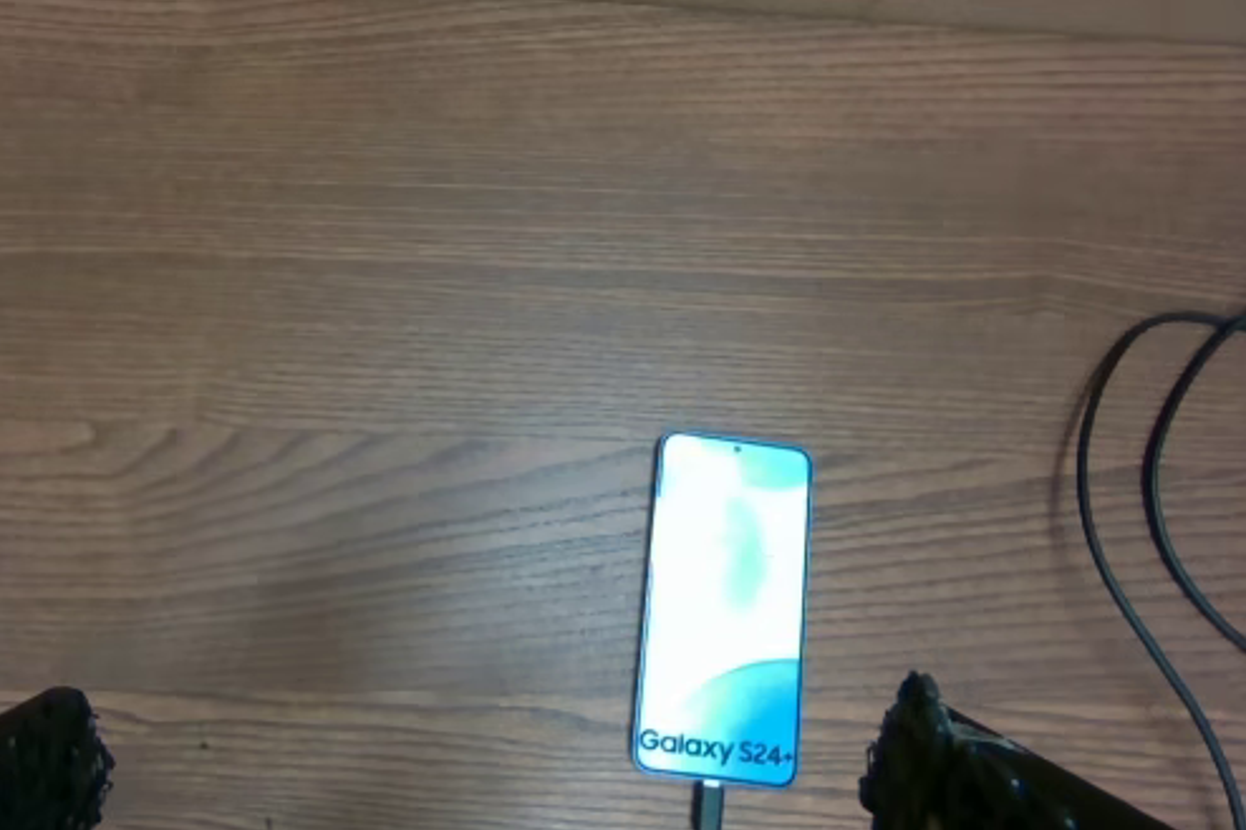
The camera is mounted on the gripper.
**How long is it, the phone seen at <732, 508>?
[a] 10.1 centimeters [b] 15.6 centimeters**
[b]

